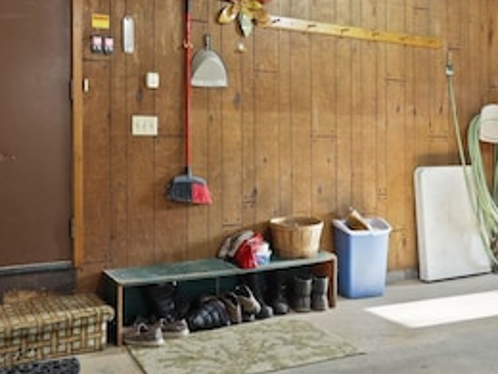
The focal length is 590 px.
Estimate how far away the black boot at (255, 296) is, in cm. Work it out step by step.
Opposite edges: (248, 273), (265, 318)
Real span ≈ 35.8 cm
Span in the image = sqrt((265 - 248)^2 + (318 - 273)^2) = 48 px
Distance from the camera = focal length * real span / span in the image = 590 * 35.8 / 48 = 440.0 cm
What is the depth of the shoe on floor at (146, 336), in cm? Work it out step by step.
Opposite edges: (122, 335), (163, 334)
Real span ≈ 25.2 cm
Span in the image = sqrt((163 - 122)^2 + (335 - 334)^2) = 41 px
Distance from the camera = focal length * real span / span in the image = 590 * 25.2 / 41 = 362.6 cm
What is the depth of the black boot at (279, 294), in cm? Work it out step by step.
Opposite edges: (274, 273), (279, 315)
Real span ≈ 32.1 cm
Span in the image = sqrt((279 - 274)^2 + (315 - 273)^2) = 42 px
Distance from the camera = focal length * real span / span in the image = 590 * 32.1 / 42 = 450.9 cm
